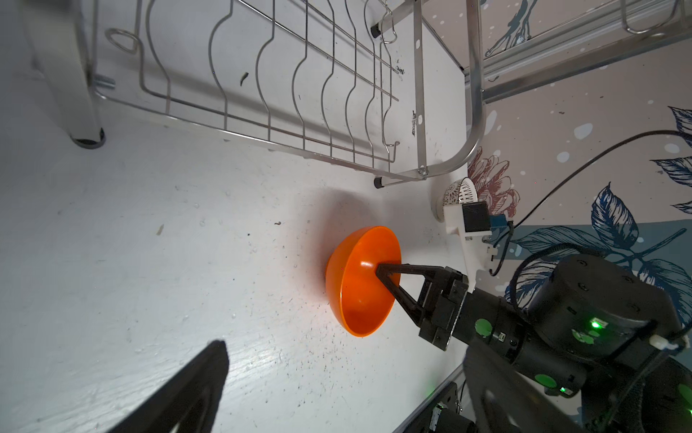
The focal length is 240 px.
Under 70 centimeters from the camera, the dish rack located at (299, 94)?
Yes.
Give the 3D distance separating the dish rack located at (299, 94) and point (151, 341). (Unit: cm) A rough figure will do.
25 centimeters.
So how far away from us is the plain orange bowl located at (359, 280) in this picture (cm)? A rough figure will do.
32 centimeters.
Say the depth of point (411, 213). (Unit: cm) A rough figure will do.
45 centimeters.
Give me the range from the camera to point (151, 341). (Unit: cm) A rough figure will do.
18 centimeters.
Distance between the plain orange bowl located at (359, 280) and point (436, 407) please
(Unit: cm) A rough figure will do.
32 centimeters.
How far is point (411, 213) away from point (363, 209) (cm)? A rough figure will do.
14 centimeters.
